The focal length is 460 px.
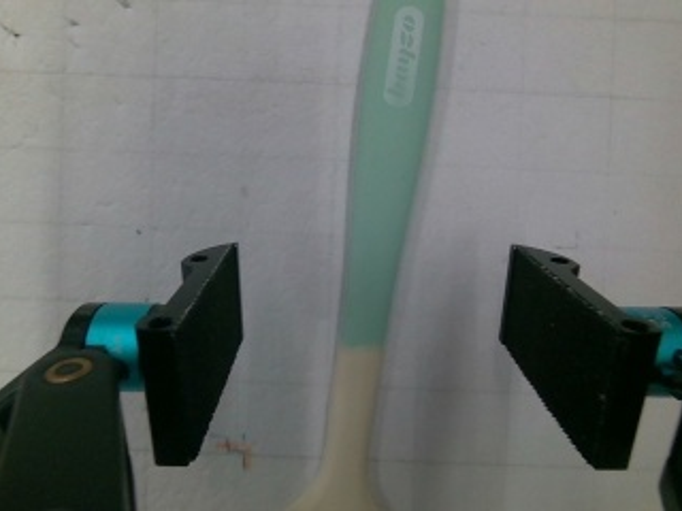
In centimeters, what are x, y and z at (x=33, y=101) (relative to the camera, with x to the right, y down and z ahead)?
(-8.0, -4.0, 11.7)

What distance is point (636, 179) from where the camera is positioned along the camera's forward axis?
123 mm

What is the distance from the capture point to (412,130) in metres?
0.118

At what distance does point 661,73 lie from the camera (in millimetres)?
122

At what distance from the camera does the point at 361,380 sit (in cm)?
12.1

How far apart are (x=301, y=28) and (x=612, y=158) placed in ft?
0.288

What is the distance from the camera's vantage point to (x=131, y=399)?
0.105 m

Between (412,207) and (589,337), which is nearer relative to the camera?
(589,337)

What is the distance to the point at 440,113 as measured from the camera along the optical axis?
0.121 metres

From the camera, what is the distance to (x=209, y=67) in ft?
0.388

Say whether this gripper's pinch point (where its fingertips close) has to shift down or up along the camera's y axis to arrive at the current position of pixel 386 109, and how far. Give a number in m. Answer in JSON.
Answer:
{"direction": "up", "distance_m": 0.045}

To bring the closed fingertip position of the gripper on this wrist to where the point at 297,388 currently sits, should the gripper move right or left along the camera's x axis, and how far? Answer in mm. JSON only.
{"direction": "left", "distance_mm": 18}

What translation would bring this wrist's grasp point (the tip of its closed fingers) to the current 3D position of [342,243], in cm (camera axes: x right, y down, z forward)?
(-0.6, -1.1, 0.8)

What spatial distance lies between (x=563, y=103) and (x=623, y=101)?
0.62 inches

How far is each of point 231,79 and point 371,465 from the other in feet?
0.355

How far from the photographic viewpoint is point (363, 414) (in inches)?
4.79

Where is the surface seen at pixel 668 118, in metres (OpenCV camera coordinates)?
(0.085, -0.036, 0.122)

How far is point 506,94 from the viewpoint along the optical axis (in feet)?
0.396

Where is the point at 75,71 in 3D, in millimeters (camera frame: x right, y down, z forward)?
(-69, -48, 117)

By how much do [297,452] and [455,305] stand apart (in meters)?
0.057

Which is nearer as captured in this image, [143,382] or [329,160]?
[143,382]

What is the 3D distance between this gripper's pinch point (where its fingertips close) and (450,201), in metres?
0.032

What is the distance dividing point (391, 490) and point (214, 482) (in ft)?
0.156

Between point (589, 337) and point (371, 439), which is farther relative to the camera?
point (371, 439)

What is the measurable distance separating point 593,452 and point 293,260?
7.7 cm
